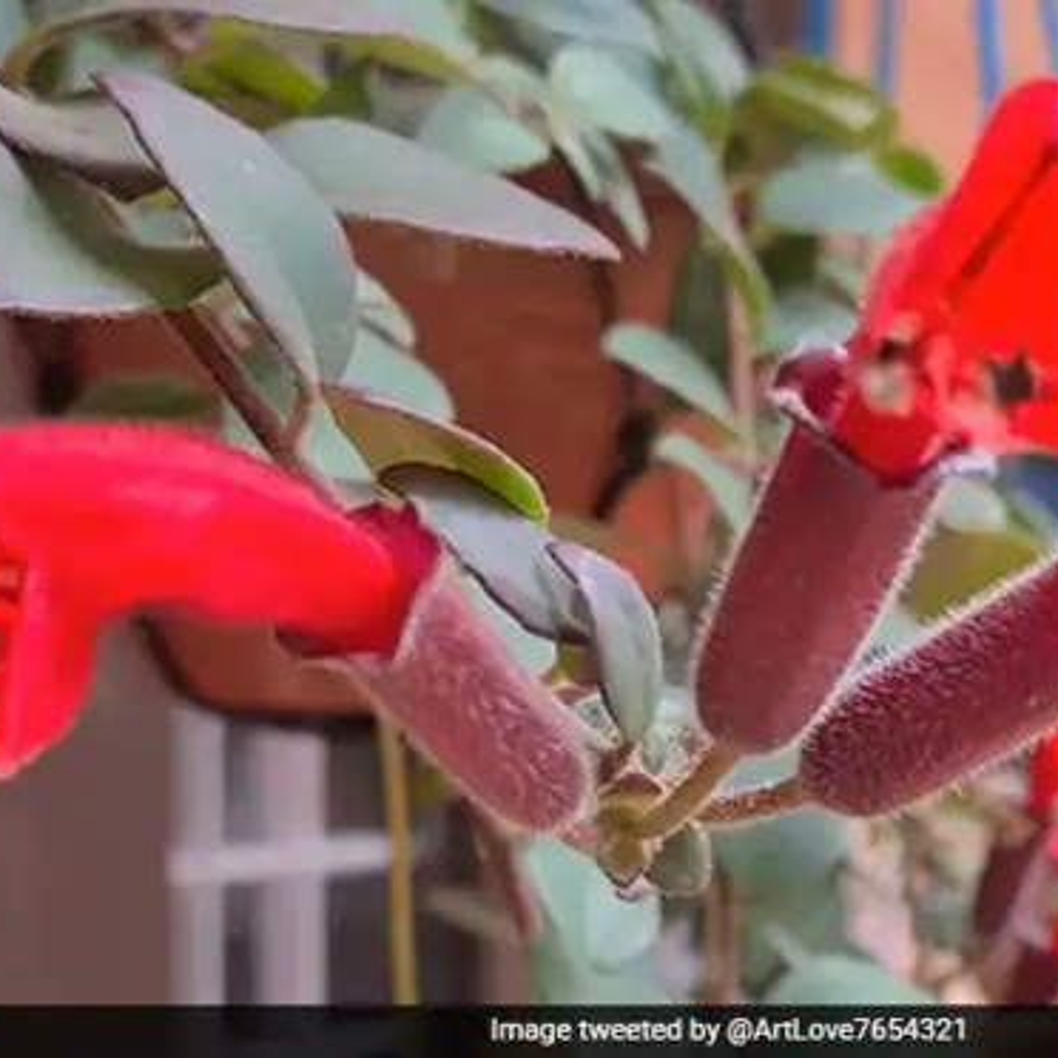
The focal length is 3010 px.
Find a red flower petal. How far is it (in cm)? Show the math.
Position in the image: (41, 678)
Edge pixels: (9, 777), (61, 592)
Size in pixels = √((61 - 9)² + (777 - 592)²) = 192 px
Actual size ≈ 1.1 cm
Distance from the camera = focal length · actual size / size in pixels = 3010 · 1.1 / 192 = 17.2 cm
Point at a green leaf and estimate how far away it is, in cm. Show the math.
Position in the image: (428, 189)
Edge pixels: (268, 137), (618, 254)
Size in pixels = √((618 - 268)² + (254 - 137)²) = 369 px
Actual size ≈ 2.7 cm
Distance from the camera = focal length · actual size / size in pixels = 3010 · 2.7 / 369 = 22.0 cm
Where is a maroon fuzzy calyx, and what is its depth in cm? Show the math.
Position in the image: (806, 573)
Edge pixels: (743, 752), (840, 351)
Size in pixels = √((840 - 743)² + (752 - 351)²) = 413 px
Actual size ≈ 2.7 cm
Distance from the camera = focal length · actual size / size in pixels = 3010 · 2.7 / 413 = 19.7 cm
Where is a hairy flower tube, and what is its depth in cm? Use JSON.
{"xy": [928, 402], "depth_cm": 17.9}
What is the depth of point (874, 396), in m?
0.179
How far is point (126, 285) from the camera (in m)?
0.198
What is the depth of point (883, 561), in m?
0.194
